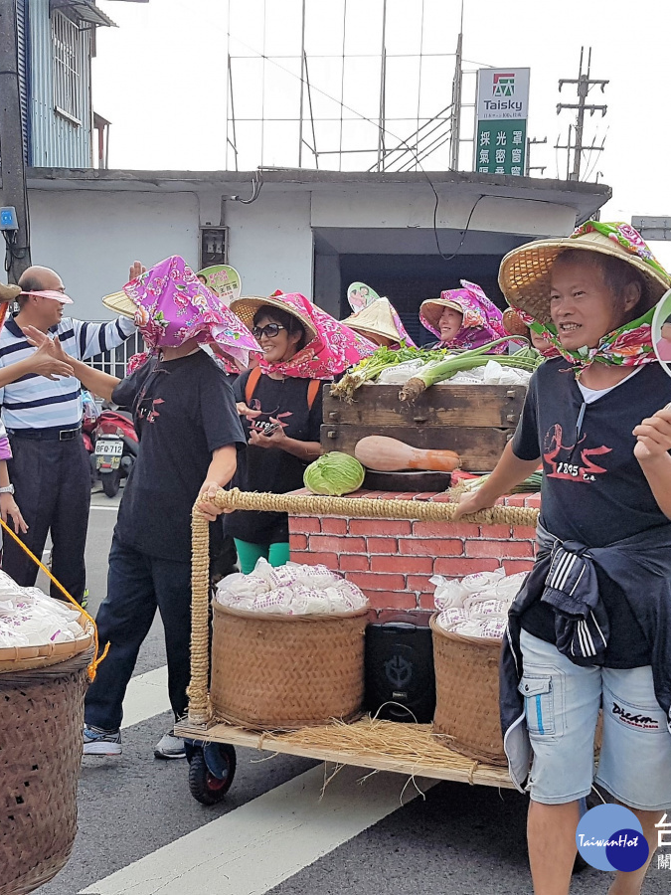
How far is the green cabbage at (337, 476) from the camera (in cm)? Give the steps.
Edge pixels: (303, 474), (365, 473)
True span ~ 26.4 cm
Span in pixels = sqrt((365 - 303)**2 + (474 - 473)**2) = 62 px
Focal length ~ 980 px
Distance = focal length * true span / span in pixels = 980 * 26.4 / 62 = 417.3 cm
